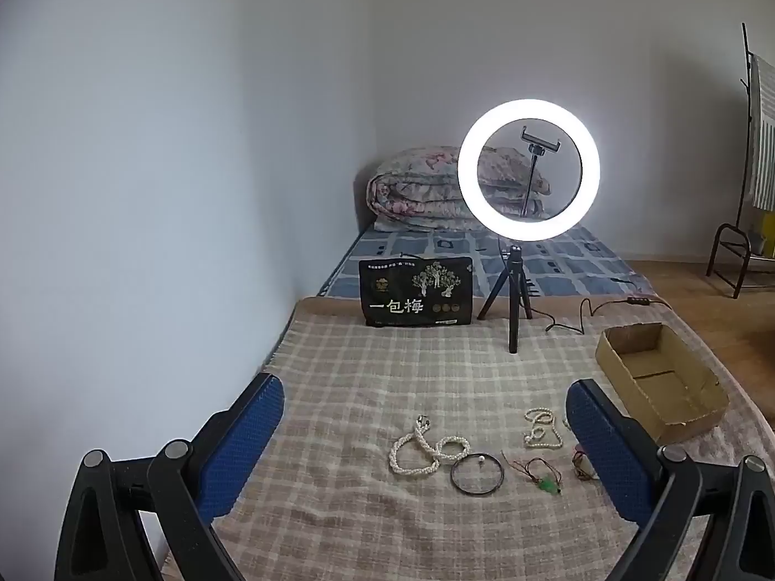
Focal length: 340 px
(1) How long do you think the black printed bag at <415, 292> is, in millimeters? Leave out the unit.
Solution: 237
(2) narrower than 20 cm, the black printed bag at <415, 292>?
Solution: yes
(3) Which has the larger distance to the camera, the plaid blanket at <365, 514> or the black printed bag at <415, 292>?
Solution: black printed bag
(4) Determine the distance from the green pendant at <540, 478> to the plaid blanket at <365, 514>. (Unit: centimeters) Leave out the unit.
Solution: 22.9
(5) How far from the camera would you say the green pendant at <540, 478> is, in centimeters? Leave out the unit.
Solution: 37.9
